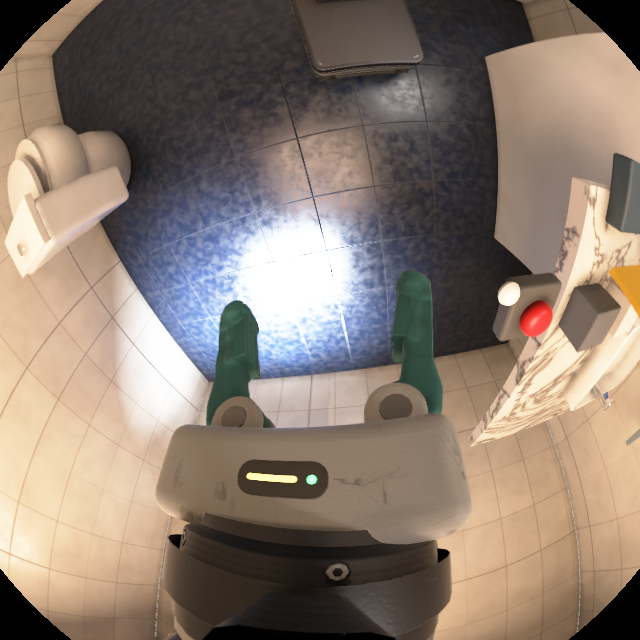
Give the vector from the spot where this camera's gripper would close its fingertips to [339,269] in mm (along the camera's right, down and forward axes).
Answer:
(107, -271, 1212)

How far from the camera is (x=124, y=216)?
107.9cm

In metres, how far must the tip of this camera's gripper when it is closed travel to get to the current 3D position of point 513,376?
0.730

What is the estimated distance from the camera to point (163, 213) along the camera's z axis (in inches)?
43.21

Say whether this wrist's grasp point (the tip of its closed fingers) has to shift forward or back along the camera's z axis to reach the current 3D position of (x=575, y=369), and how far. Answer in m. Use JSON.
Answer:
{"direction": "forward", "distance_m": 0.369}

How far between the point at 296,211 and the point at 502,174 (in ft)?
3.580

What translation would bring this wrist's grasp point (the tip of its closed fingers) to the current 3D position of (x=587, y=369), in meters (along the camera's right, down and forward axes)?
(0.888, 0.174, 0.321)

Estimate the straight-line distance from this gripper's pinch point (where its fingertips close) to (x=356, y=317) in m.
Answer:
1.458

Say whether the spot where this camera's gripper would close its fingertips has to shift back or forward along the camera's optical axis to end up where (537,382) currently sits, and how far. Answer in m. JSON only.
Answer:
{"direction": "forward", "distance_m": 0.399}

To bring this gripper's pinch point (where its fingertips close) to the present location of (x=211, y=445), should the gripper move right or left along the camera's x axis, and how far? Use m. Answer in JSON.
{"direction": "left", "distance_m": 0.027}

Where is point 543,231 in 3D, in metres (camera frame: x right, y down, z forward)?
(0.942, -0.373, 0.673)

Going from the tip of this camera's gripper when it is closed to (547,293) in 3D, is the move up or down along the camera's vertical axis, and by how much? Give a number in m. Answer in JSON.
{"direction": "up", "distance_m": 0.034}

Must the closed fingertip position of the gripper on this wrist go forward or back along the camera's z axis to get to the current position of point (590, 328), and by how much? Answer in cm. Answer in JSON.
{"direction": "forward", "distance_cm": 13.6}

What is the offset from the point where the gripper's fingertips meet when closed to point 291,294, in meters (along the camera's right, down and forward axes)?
(-0.173, -0.144, 1.338)

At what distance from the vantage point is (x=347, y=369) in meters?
1.928

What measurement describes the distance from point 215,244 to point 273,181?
1.605 ft

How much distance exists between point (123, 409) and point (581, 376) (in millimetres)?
2318

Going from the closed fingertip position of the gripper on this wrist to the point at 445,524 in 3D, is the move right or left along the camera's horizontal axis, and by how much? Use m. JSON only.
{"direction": "right", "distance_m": 0.020}

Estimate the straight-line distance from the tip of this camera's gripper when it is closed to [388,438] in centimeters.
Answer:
8.7

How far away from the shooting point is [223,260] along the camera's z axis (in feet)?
4.301
